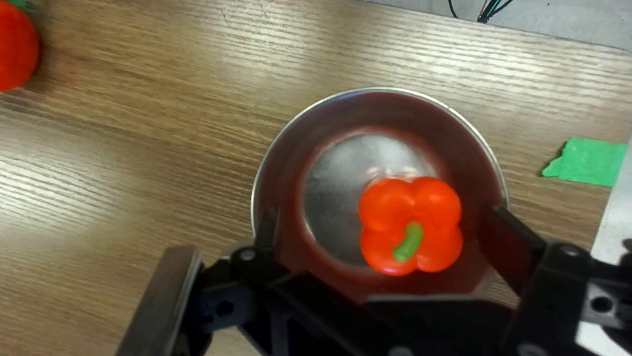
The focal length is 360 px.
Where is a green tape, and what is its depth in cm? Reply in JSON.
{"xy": [589, 161], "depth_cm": 19.9}
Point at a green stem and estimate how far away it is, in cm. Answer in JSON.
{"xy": [405, 250], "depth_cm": 16.6}
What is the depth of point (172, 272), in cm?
10.3
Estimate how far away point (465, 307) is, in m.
0.09
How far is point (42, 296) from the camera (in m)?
0.25
